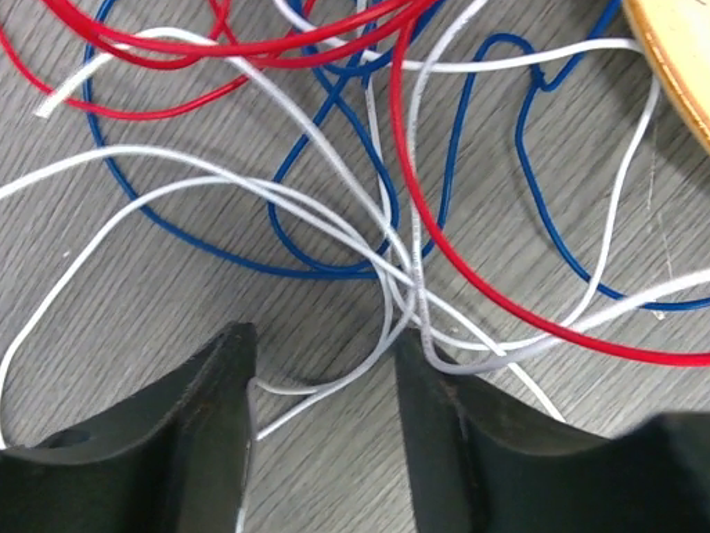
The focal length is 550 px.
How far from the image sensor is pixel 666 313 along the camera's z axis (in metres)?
0.148

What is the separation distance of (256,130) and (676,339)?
0.415 ft

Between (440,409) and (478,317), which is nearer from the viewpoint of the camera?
(440,409)

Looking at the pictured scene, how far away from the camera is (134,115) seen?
127mm

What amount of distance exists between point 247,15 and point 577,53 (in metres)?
0.082

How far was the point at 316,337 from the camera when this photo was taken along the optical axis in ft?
0.501

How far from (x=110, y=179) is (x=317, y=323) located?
6.9cm

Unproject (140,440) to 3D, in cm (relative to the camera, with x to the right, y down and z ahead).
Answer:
(-2.7, 2.2, 6.7)

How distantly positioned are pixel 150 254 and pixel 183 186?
21 millimetres

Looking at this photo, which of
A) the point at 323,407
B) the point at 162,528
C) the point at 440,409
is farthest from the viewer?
the point at 323,407

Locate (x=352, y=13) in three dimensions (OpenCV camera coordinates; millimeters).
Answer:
(-1, -63, 134)

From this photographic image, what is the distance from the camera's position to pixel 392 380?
0.155m

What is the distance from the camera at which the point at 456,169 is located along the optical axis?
14.2 centimetres

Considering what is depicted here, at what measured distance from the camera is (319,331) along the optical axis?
15.2 centimetres

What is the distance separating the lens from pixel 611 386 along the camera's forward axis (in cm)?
15.4

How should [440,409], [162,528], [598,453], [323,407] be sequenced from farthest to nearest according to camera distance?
[323,407] → [440,409] → [162,528] → [598,453]

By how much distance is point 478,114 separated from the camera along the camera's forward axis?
0.455 feet

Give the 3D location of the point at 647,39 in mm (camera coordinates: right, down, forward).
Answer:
(58, -45, 109)

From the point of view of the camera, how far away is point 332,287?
14.9 centimetres

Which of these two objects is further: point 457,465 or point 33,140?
point 33,140

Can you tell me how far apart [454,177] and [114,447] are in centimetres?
10.6

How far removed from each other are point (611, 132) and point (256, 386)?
117 millimetres

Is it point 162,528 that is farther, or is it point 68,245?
point 68,245
